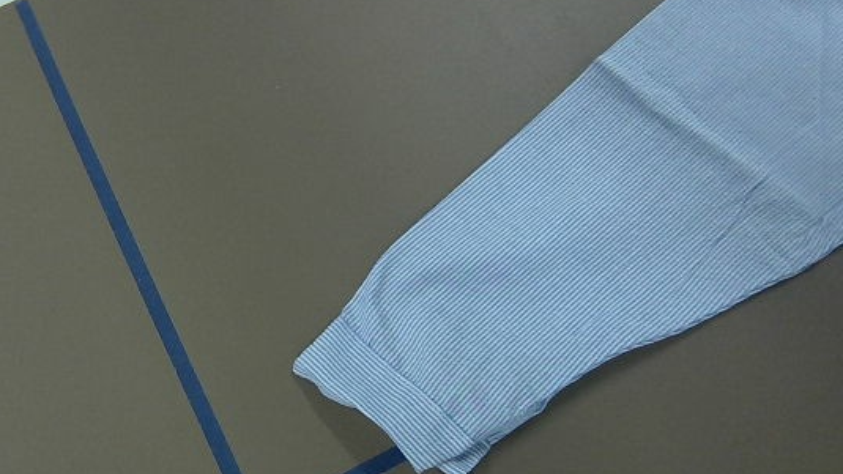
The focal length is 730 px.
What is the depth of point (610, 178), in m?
0.456
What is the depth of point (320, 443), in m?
0.415
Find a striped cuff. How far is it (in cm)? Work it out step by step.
Location: (350, 374)
Edge pixels: (314, 341), (465, 473)
Apparent size = sqrt((465 - 314)^2 + (473 - 341)^2) = 201 px
True size ≈ 11.1 cm
Distance from the camera = focal length * true size / apparent size = 730 * 11.1 / 201 = 40.3 cm
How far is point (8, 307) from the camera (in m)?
0.447
